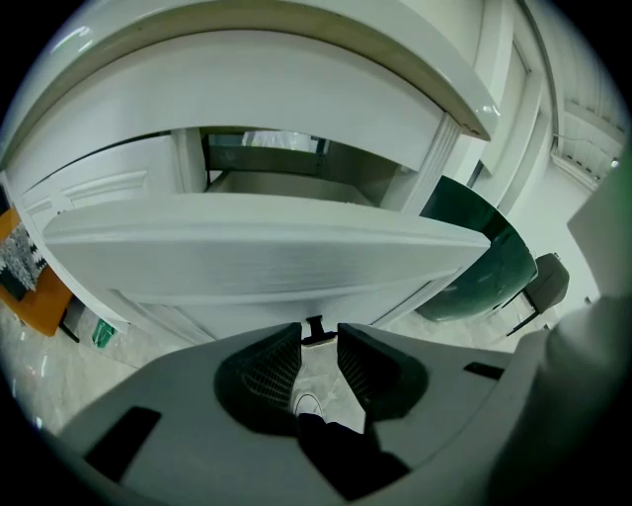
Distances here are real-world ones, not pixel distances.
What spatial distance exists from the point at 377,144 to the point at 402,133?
35 mm

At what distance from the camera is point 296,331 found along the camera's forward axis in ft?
0.293

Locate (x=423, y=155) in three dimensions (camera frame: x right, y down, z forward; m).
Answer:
(0.140, -0.125, 0.151)

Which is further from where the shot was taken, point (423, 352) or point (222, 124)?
point (222, 124)

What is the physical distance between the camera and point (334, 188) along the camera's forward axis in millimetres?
290

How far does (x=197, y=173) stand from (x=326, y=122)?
0.547 ft

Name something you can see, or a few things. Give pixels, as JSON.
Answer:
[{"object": "little black handle", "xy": [314, 324]}]

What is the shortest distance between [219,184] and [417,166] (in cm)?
27.1

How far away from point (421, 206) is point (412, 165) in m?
0.075

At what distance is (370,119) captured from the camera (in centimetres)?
11.7

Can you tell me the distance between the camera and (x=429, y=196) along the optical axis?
7.68 inches

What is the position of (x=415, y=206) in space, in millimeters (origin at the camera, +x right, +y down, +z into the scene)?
(156, -70, 205)

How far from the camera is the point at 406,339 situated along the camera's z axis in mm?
63

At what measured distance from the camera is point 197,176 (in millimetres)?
151

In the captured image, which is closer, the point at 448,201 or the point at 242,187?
the point at 242,187

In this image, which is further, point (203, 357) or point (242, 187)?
point (242, 187)

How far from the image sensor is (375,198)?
0.266 meters

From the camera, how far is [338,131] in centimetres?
12.3
